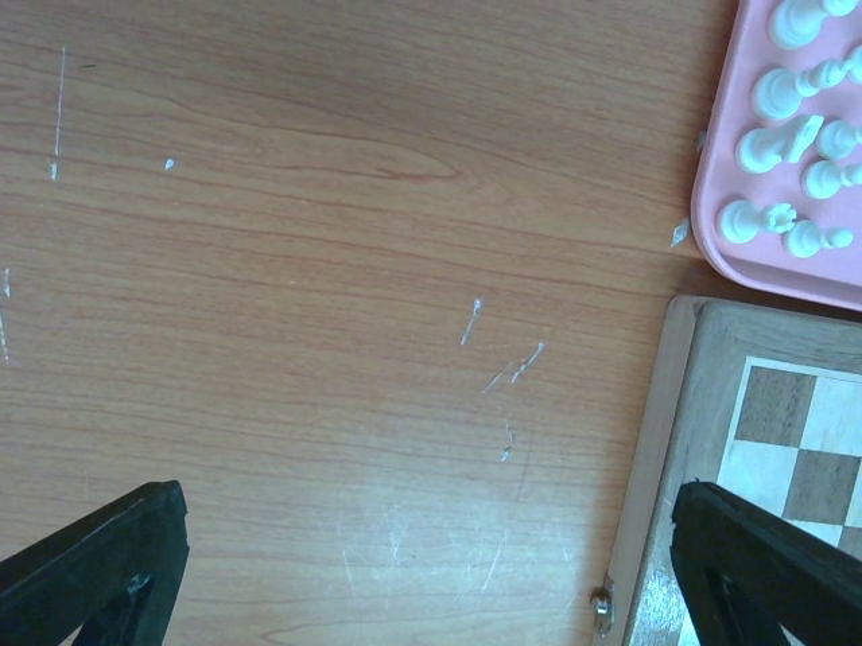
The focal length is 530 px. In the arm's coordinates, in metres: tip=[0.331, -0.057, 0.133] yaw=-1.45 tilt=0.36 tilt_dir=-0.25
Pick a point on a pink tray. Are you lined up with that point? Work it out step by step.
Pink tray: pixel (827, 276)
Spot straight below the gripper: (389, 381)
Gap right in the image ≈ 0.193 m
Gap up in the image ≈ 0.042 m
Image right, in the arm's axes = (cos(yaw), sin(yaw)) = (cos(-1.45), sin(-1.45)) = (0.121, -0.993)
Image up, in the arm's axes = (-sin(yaw), cos(yaw)) = (0.993, 0.121)
Move = gap right × image right + gap up × image up = 0.193 × (0.121, -0.993) + 0.042 × (0.993, 0.121) = (0.065, -0.187) m
Target = tip + move = (0.331, -0.057) + (0.065, -0.187) = (0.396, -0.244) m
Distance to move = √(0.065² + (-0.187)²) = 0.198 m
Lined up (within 0.02 m)? 0.198 ≥ 0.02, so no
